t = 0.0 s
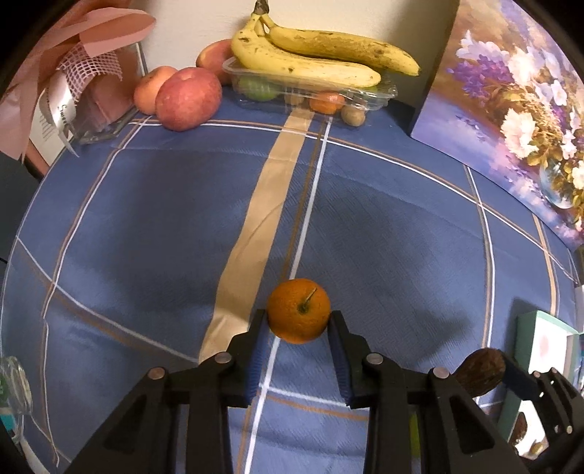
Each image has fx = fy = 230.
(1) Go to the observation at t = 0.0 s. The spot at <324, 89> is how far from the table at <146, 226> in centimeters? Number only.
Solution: 21.1
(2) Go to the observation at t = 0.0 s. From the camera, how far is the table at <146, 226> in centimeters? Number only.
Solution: 15.2
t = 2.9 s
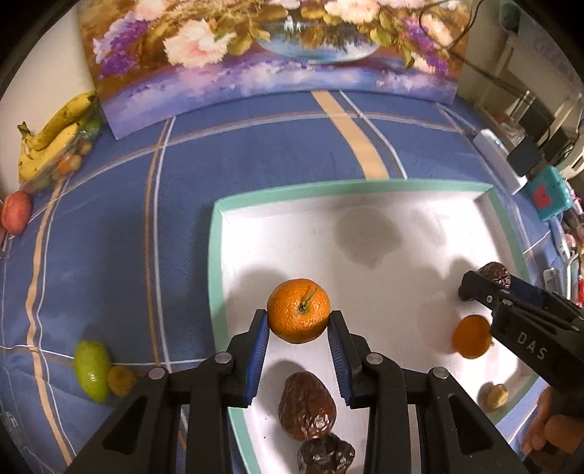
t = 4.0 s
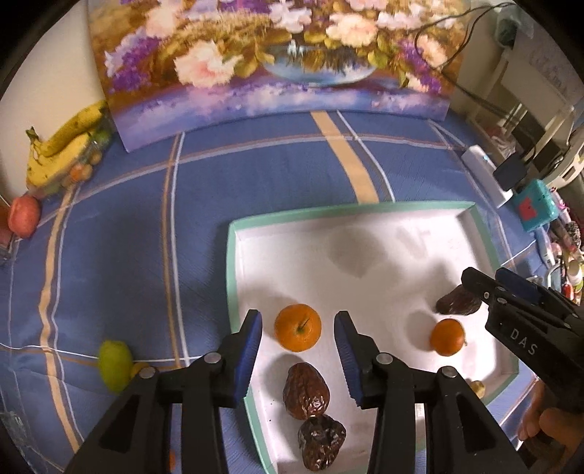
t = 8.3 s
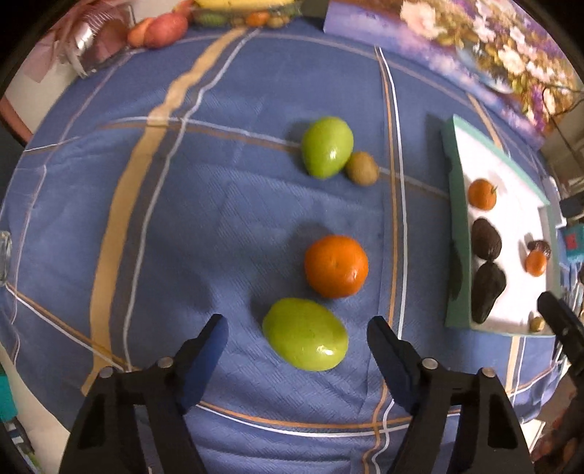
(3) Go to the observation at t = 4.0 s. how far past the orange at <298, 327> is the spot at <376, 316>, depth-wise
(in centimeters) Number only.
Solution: 3.3
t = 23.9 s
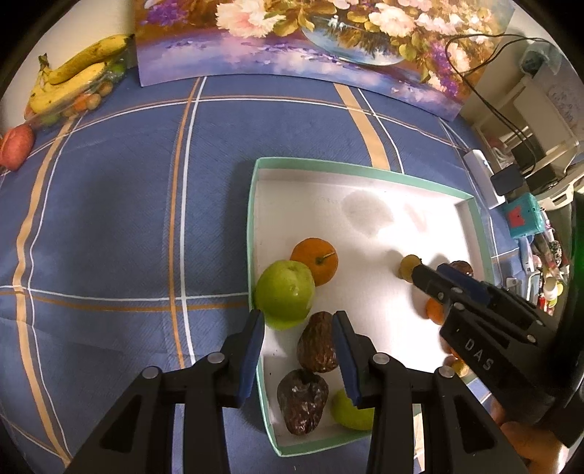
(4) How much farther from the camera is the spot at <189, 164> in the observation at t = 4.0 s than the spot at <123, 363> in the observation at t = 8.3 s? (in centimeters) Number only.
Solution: 11.3
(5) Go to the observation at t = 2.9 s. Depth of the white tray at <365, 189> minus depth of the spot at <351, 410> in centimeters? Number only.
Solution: 3.7
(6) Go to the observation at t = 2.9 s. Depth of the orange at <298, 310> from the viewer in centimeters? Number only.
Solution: 10.3
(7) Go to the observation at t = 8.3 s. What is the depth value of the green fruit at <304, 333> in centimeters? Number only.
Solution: 10.8
